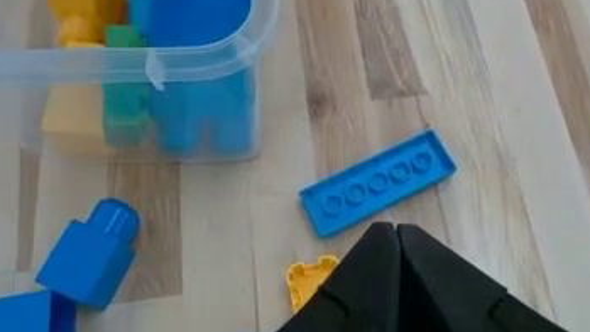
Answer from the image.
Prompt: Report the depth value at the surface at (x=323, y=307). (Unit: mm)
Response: 70 mm.

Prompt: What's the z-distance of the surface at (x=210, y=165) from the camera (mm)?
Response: 365 mm.

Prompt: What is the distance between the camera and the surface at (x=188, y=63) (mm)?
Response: 223 mm.

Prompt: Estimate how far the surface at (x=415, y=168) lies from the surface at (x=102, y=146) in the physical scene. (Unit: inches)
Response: 7.7 in.

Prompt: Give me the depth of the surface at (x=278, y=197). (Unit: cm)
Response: 35.4 cm.

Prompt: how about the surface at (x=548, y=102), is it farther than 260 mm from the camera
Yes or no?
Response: Yes.

